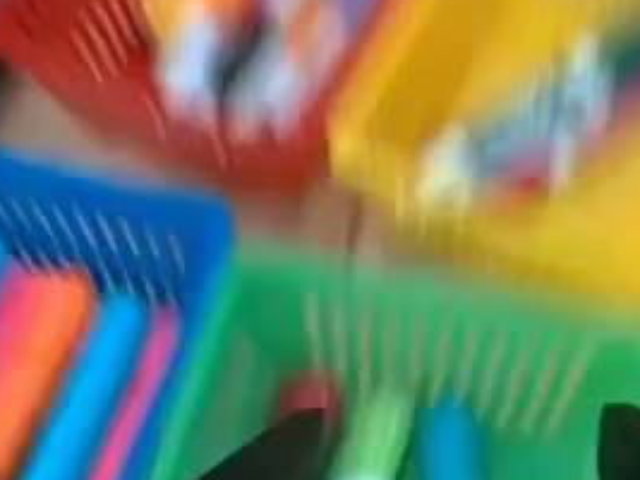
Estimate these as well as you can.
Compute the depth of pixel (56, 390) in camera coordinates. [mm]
It's roughly 227 mm from the lens.
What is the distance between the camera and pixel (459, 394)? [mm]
I'd say 215 mm.
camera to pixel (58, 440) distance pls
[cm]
The camera is 21.5 cm from pixel (58, 440).
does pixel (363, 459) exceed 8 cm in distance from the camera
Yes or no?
yes
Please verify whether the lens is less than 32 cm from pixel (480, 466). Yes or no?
yes
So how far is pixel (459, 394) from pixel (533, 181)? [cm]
Just about 8.1 cm.
